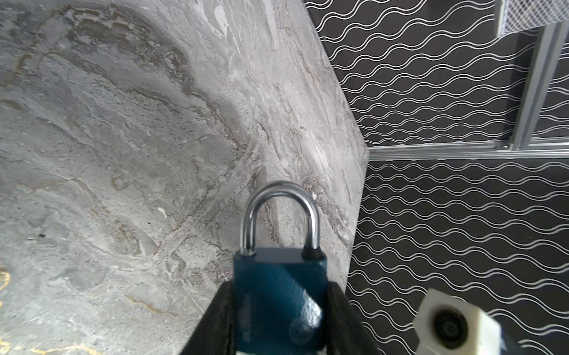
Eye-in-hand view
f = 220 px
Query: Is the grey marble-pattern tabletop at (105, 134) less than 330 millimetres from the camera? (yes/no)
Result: Yes
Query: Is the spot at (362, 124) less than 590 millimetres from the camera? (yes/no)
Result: No
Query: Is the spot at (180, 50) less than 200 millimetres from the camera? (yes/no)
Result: No
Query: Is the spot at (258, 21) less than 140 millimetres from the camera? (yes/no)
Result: No
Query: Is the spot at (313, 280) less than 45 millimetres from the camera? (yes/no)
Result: No
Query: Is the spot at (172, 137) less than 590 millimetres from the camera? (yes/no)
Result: Yes
